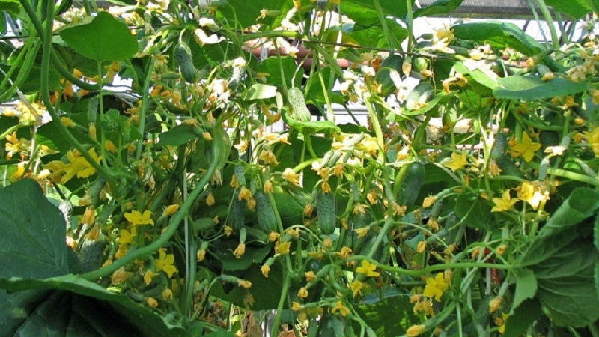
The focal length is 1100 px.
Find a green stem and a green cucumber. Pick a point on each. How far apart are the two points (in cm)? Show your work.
Green stem: pixel (170, 226), depth ≈ 188.3 cm
Green cucumber: pixel (409, 183), depth ≈ 205.7 cm
Difference across the image ≈ 43.2 cm
Depth difference = 205.7 − 188.3 = 17.4 cm
Distance = √(difference across the image² + depth difference²) = √(43.2² + 17.4²) = 46.6 cm
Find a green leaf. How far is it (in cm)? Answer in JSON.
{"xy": [535, 87], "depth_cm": 190.1}
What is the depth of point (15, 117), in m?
2.23
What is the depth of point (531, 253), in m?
1.86
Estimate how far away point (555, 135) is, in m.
2.01
